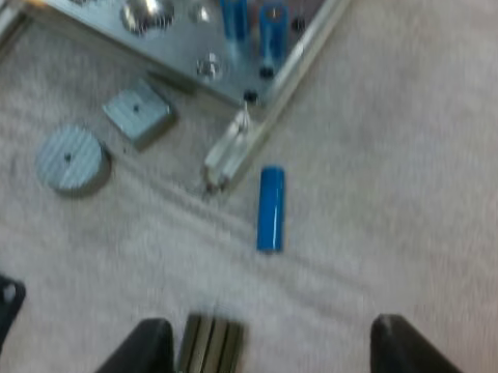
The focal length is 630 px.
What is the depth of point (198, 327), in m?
0.422
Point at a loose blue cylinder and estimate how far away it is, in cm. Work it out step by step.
Pixel: (270, 209)
Endpoints: (269, 252), (272, 166)
Size in pixels = sqrt((272 - 269)^2 + (252 - 166)^2) = 86 px
True size: about 6.6 cm
Depth = focal length * true size / size in pixels = 630 * 6.6 / 86 = 48.3 cm
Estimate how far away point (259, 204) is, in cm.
47.0
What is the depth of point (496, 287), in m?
0.454
